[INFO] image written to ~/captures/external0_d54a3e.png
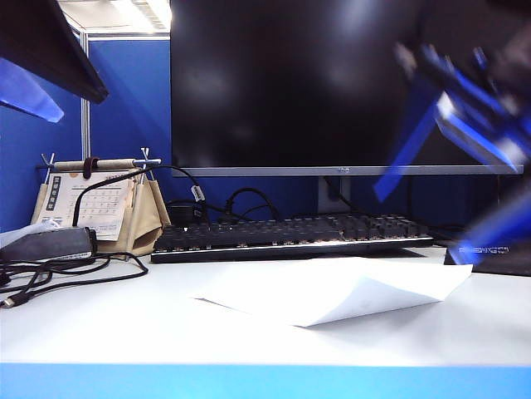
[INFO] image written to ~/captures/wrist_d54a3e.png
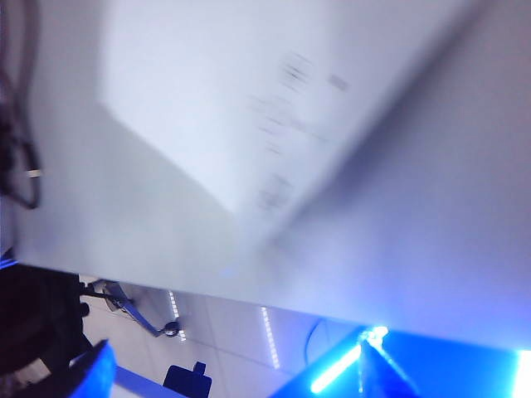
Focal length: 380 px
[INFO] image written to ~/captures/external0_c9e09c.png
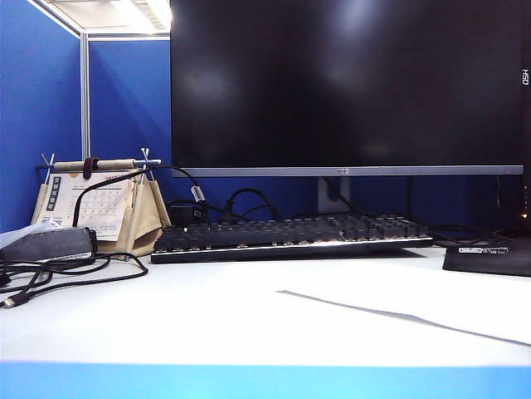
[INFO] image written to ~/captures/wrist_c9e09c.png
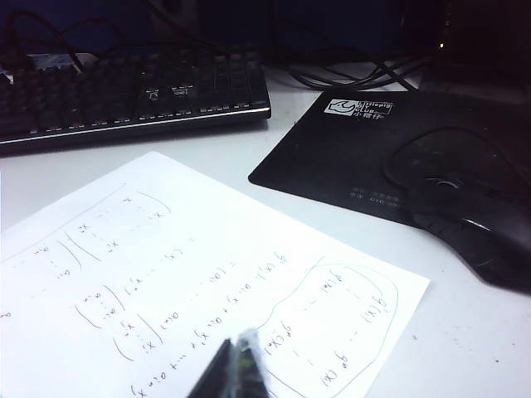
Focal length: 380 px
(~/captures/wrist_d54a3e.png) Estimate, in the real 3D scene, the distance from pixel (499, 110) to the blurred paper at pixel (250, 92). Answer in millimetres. 104 mm
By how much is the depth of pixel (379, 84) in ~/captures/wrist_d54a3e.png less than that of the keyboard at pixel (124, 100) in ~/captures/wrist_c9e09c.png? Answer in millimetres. 263 mm
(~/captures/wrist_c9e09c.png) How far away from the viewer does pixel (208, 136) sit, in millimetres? 412 mm
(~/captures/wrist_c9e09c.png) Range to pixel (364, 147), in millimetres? 372 mm
